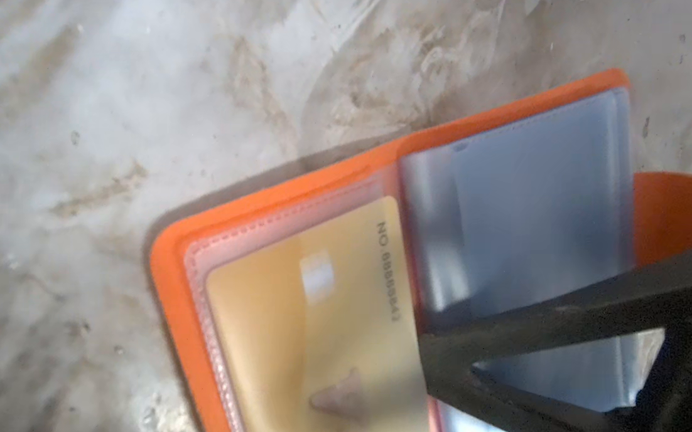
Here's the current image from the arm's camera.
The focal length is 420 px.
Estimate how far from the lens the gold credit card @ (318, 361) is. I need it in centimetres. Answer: 9.5 cm
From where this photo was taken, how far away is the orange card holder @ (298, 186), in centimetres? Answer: 9.6 cm
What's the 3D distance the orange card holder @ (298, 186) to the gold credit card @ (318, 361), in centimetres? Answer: 3.7 cm
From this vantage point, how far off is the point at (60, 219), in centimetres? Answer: 6.4 cm
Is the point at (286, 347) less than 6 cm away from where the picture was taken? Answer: no
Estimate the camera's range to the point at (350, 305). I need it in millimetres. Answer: 102 mm
